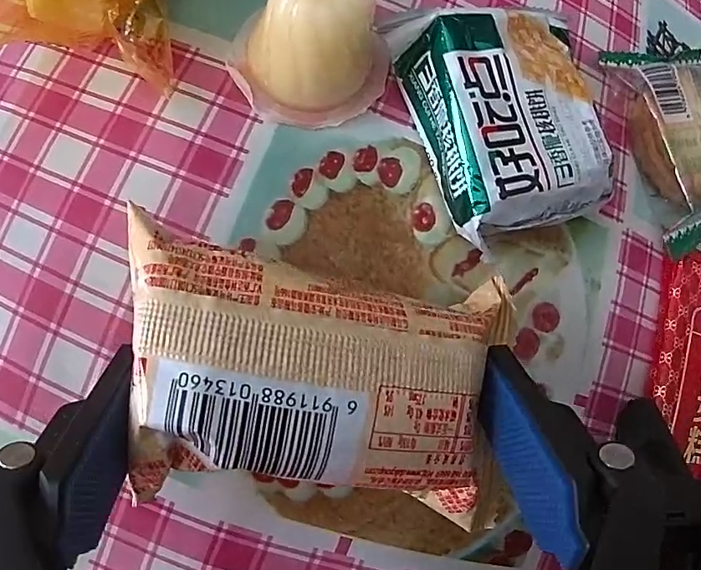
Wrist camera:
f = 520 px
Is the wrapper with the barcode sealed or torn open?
The wrapper with the barcode looks sealed.

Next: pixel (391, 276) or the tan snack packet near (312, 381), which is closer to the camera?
tan snack packet near (312, 381)

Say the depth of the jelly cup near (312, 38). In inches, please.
4.6

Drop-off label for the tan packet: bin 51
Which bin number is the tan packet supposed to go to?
The tan packet should go to bin 51.

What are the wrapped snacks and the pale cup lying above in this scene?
They are above a pink and white checked tablecloth with pictures of cake on it.

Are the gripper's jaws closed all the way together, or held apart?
The gripper is partly open, with its jaws held apart on either side of a tan packet.

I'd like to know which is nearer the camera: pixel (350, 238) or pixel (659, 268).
pixel (350, 238)

